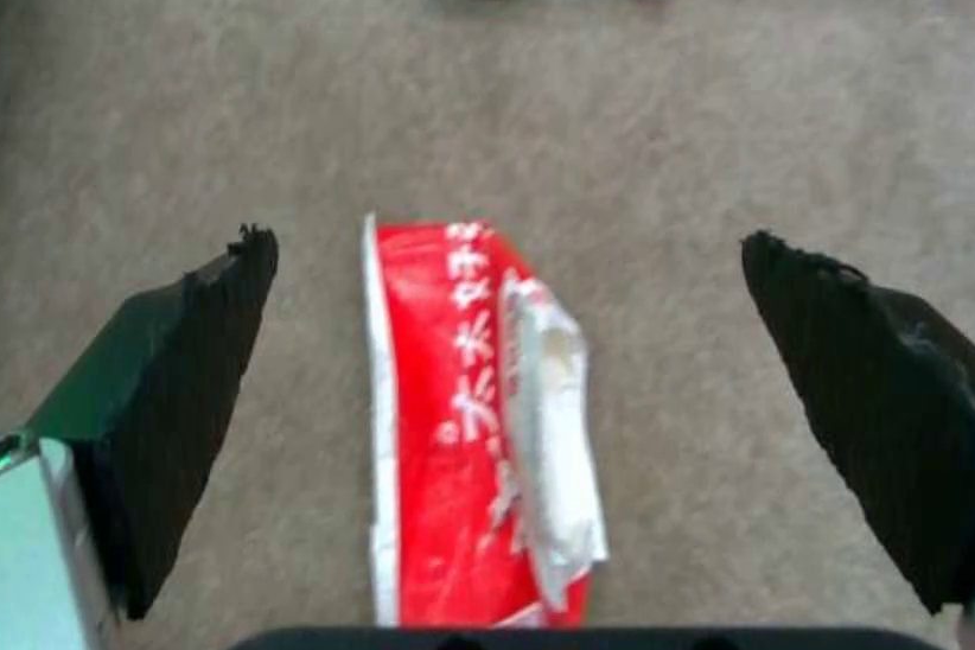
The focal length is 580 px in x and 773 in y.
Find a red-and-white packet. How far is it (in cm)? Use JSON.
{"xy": [460, 480], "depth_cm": 24.1}
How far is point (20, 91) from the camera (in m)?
0.290
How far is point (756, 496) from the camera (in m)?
0.278
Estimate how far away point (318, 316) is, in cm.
27.6
